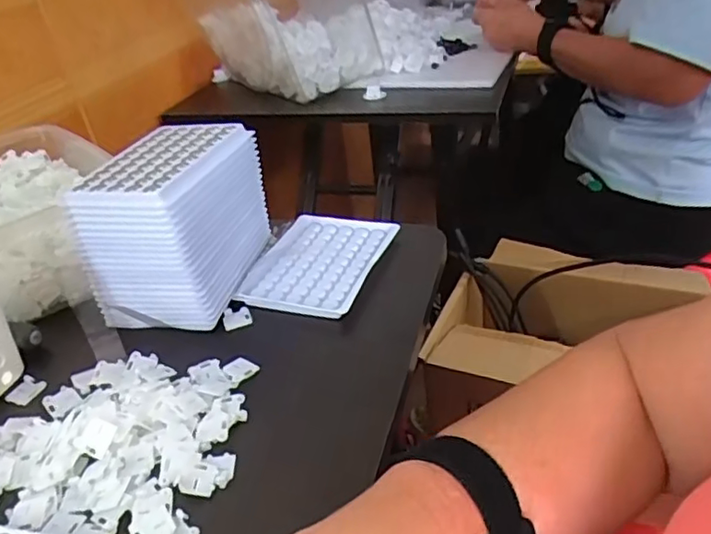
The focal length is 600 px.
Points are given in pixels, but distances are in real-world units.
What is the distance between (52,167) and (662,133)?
2.551 ft

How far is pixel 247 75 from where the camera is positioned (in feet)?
2.89

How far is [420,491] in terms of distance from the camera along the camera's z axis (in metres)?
0.26

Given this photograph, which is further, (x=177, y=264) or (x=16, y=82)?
(x=16, y=82)

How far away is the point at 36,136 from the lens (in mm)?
623

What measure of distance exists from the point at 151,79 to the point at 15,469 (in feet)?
2.25

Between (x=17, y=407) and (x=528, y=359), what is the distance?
0.46 m

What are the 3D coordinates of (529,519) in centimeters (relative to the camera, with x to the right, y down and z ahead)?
(7.9, 11.5, 27.2)

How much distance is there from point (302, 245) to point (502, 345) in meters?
0.27

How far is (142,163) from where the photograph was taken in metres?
0.44

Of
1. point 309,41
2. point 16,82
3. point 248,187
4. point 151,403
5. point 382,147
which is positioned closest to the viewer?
point 151,403

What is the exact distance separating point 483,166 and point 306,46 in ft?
1.08

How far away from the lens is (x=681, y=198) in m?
0.85

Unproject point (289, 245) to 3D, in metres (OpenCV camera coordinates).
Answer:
(-0.057, -0.019, 0.517)

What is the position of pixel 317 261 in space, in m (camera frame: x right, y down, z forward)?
(-0.032, -0.004, 0.493)

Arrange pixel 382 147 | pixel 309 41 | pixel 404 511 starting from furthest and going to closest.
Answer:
pixel 382 147
pixel 309 41
pixel 404 511

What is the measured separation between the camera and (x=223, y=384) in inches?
15.41

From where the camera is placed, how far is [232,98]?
3.162ft

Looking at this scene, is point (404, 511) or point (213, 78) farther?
point (213, 78)

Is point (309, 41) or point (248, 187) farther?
point (309, 41)

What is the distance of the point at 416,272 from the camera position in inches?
21.02

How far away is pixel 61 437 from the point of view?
357mm

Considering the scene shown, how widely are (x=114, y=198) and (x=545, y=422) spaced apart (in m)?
0.30
